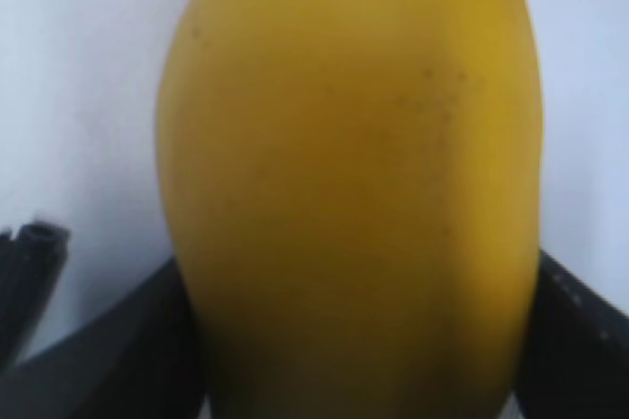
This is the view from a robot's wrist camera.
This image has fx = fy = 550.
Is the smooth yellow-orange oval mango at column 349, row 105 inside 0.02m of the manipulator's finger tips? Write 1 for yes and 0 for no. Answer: 0
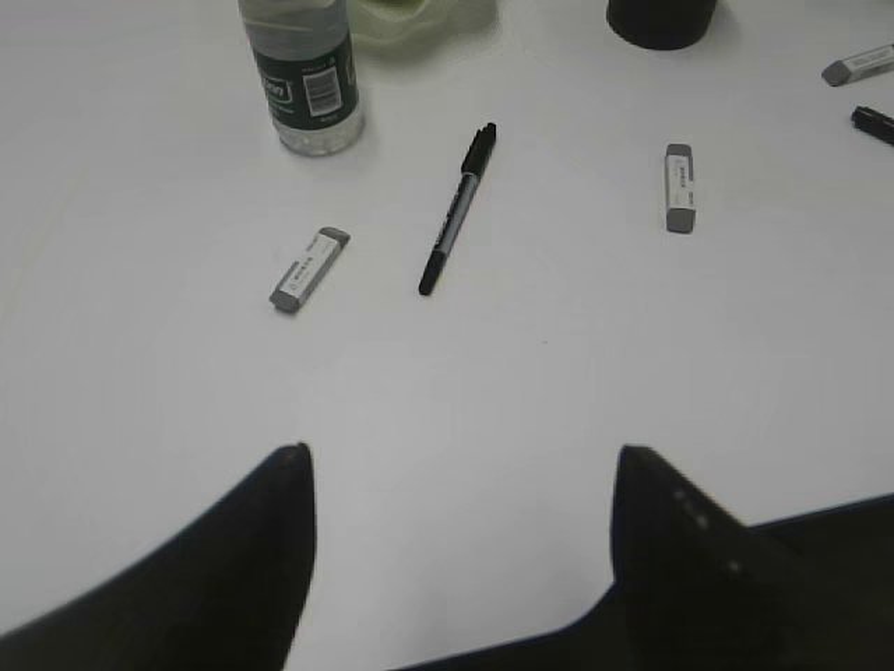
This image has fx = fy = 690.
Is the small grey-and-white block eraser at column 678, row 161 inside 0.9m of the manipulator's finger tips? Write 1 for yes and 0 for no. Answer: 1
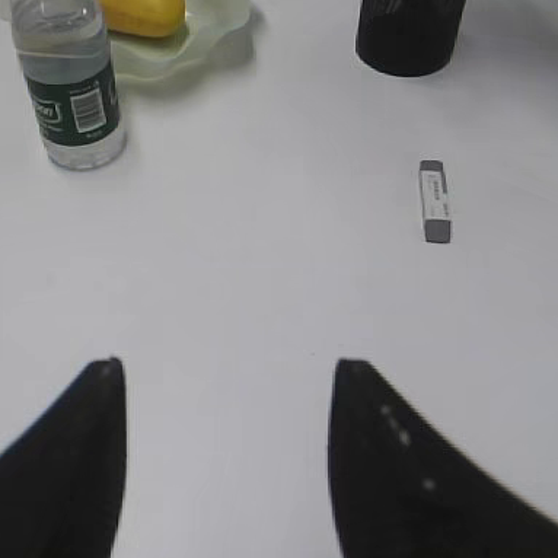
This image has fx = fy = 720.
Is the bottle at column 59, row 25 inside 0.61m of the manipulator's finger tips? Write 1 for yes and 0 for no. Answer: 1
